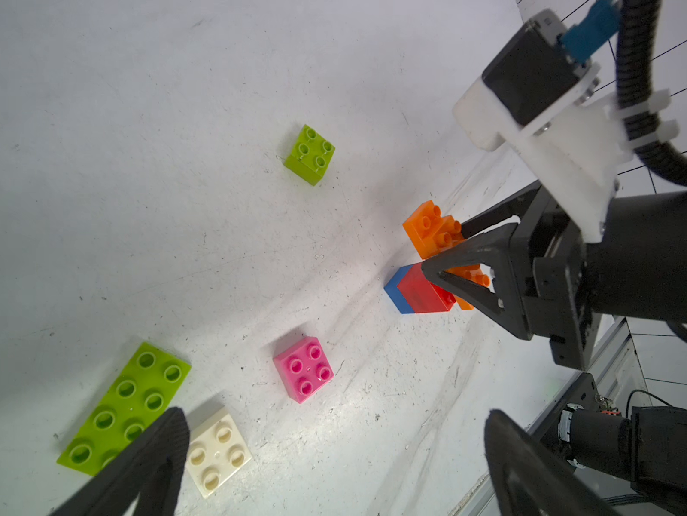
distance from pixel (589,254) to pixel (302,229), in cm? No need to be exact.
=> Close to 18 centimetres.
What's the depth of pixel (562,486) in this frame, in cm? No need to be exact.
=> 7 centimetres, roughly.
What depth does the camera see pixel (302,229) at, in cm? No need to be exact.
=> Somewhere near 24 centimetres.
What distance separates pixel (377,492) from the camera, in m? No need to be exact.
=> I'd say 0.24 metres.
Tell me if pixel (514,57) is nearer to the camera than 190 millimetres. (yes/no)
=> yes
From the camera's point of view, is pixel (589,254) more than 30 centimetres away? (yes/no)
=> no
